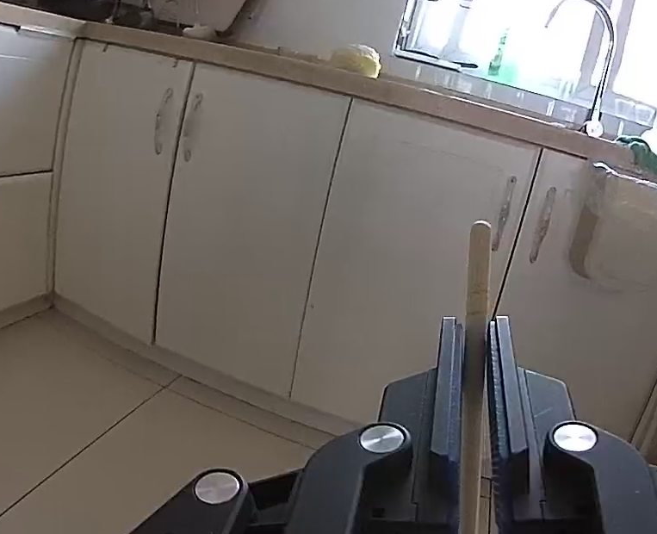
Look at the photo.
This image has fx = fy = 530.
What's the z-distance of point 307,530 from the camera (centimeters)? 6.2 centimeters.
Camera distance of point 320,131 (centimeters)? 101.1 centimeters.
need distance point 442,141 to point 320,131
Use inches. 9.4 inches.
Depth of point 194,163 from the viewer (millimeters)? 1115 millimeters.
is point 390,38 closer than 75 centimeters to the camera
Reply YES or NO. NO.
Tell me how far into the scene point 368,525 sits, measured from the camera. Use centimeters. 6.8 centimeters.
